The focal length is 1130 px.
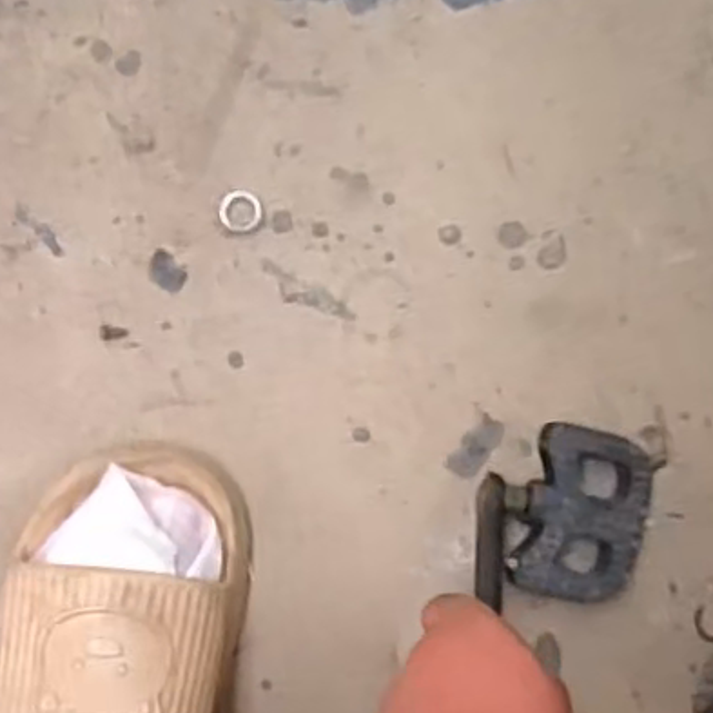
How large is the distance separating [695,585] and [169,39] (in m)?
0.39

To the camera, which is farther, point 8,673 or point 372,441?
point 372,441

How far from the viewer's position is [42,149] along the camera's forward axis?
1.898ft

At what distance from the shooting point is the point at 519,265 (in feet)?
1.99

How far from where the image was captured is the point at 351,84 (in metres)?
0.60

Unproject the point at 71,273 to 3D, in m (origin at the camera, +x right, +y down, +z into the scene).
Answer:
(-0.147, -0.043, 0.576)

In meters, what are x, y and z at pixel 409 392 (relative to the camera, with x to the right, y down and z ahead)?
(0.026, 0.019, 0.595)

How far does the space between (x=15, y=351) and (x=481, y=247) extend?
245mm

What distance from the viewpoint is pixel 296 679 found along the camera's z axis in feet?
1.90

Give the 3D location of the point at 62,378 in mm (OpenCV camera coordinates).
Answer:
(-151, 11, 571)

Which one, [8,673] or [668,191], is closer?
[8,673]

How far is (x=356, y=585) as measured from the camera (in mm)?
586

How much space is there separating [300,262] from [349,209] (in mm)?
37

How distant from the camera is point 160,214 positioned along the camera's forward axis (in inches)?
23.01

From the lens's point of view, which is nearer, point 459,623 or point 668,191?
point 459,623

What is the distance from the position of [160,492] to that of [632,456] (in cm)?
23.2

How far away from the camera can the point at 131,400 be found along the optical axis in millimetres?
573

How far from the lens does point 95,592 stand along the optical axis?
516 mm

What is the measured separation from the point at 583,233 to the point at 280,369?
0.17m

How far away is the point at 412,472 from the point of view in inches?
23.33

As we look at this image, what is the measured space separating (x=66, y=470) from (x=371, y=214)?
0.20 meters
